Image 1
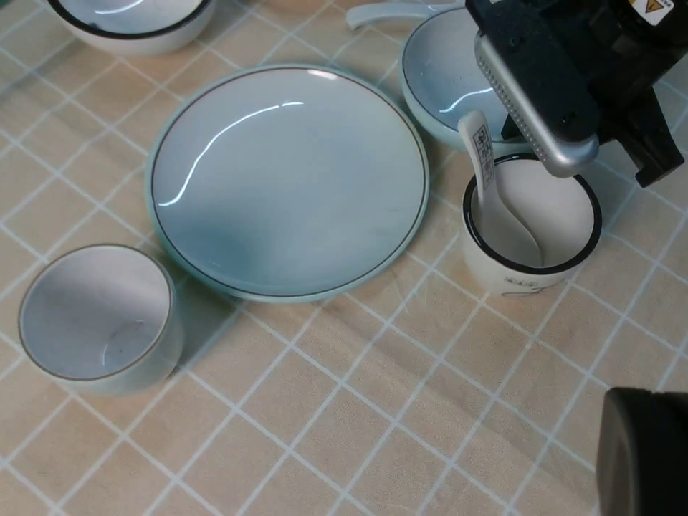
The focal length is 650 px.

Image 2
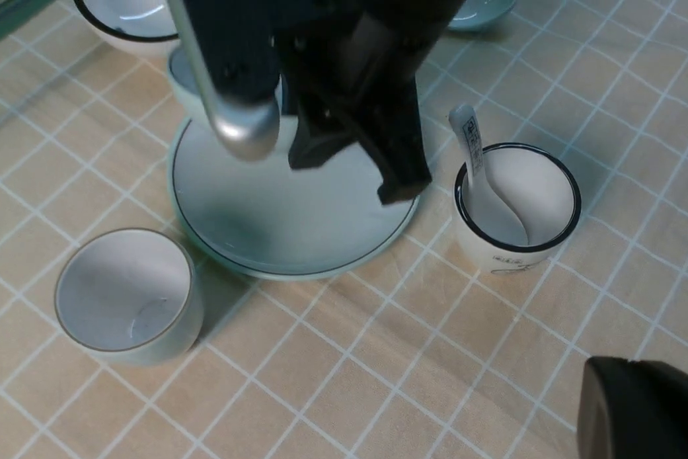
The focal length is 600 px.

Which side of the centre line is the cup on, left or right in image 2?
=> right
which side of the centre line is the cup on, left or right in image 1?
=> left
